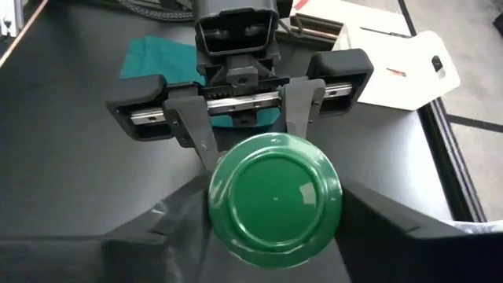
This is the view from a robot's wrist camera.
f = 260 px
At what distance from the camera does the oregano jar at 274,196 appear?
0.085 meters
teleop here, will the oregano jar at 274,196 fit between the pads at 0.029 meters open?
No
